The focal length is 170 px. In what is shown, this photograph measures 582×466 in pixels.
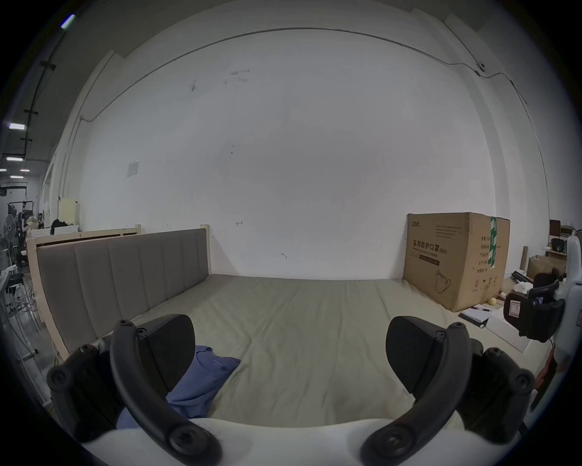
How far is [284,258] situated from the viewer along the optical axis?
121.2 centimetres

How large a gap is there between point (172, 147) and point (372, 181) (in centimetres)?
174.1

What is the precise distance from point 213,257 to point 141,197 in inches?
41.19

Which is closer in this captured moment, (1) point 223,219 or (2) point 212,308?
(2) point 212,308

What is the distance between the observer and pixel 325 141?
1121 mm

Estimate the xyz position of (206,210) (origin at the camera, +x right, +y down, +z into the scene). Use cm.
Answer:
(-65.7, -18.4, 123.0)

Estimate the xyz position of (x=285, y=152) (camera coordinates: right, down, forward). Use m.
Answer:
(-0.043, -0.588, 1.152)

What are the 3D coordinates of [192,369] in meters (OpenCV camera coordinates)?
(-0.263, 0.361, 0.312)

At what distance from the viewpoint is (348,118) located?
1088 millimetres

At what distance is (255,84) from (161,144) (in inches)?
41.84

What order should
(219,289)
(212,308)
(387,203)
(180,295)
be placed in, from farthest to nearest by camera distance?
(387,203), (219,289), (180,295), (212,308)

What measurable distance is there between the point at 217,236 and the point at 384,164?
137.8 centimetres

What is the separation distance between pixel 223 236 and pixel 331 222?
2.616 ft

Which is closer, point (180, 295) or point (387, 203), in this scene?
point (180, 295)

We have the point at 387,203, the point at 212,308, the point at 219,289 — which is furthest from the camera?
the point at 387,203

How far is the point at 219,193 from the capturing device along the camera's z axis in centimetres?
121.3

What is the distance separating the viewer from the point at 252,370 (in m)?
0.373

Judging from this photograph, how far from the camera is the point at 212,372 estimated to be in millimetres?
318

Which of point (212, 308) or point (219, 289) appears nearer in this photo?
point (212, 308)

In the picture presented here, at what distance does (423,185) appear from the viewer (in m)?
1.074

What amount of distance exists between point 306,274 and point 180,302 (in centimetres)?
83.5

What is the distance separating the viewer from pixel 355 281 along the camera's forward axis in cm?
112.9

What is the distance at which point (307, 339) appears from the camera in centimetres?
53.1
